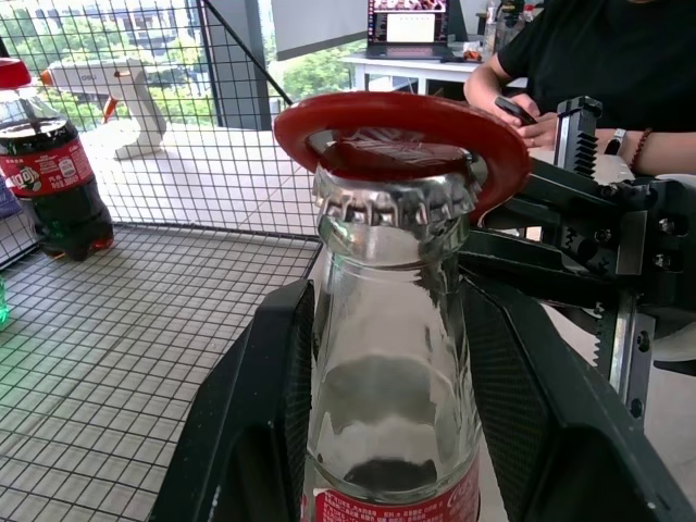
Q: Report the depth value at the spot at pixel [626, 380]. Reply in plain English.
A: 11.8 centimeters or so.
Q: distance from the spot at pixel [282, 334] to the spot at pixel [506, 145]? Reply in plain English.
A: That's roughly 5.1 centimeters.
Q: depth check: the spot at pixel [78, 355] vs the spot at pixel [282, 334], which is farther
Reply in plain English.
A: The more distant is the spot at pixel [78, 355].
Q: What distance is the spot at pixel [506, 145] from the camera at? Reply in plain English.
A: It's roughly 6.4 centimeters from the lens.
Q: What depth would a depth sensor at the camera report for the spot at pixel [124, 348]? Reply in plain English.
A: Maybe 27.5 centimeters.
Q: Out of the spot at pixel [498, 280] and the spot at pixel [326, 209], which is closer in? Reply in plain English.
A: Pretty sure it's the spot at pixel [326, 209].
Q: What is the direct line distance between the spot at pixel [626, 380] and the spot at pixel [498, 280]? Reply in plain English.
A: I get 5.2 centimeters.
